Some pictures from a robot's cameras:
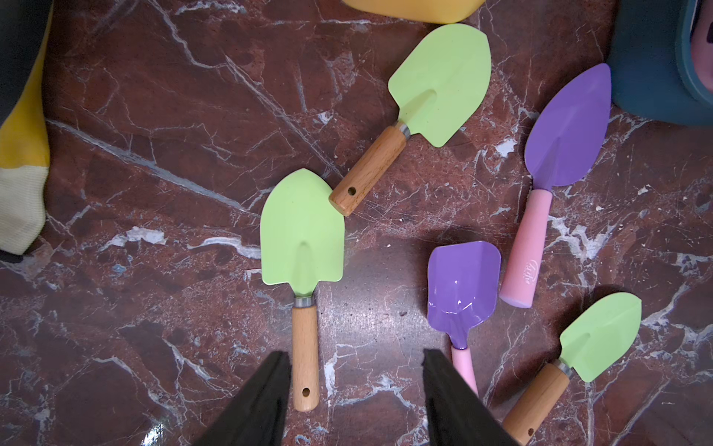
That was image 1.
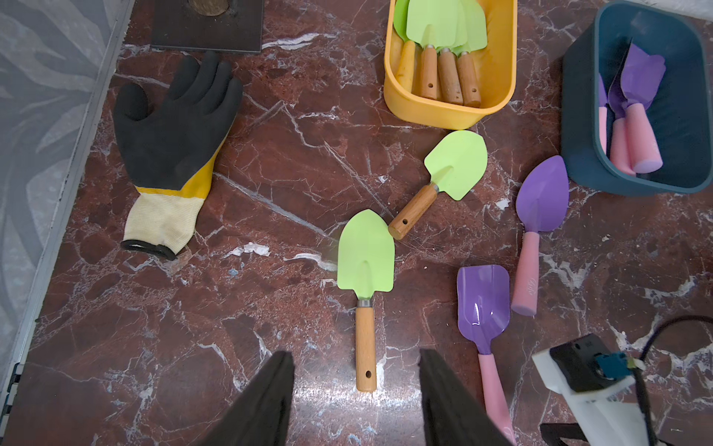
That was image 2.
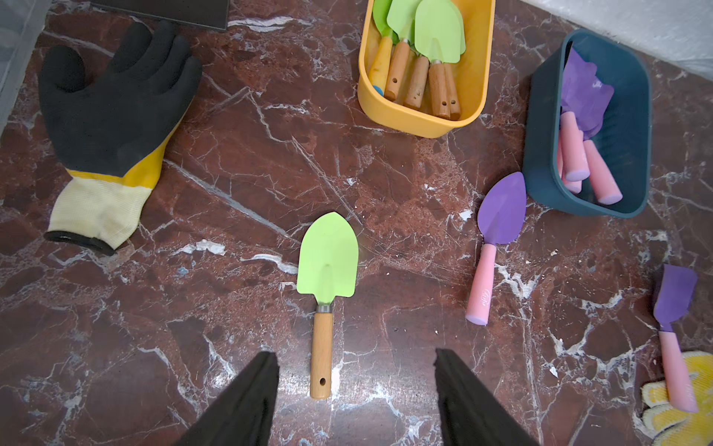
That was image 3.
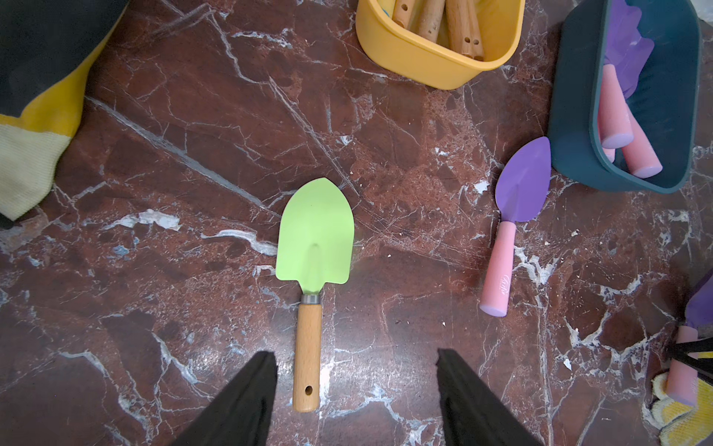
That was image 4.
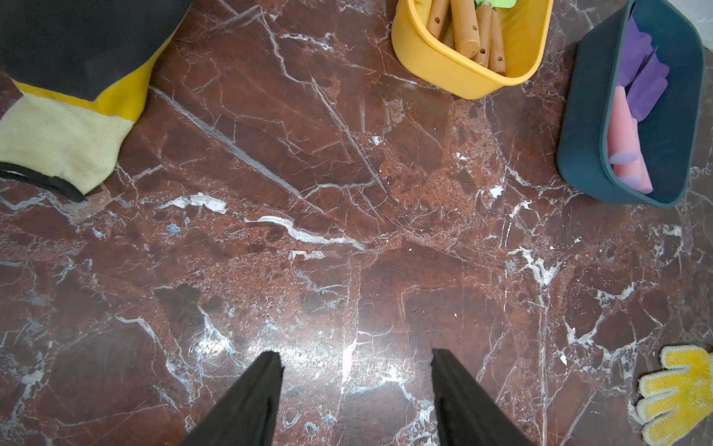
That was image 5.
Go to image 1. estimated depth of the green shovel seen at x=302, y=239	228 mm
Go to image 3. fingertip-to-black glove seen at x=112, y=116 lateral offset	245 mm left
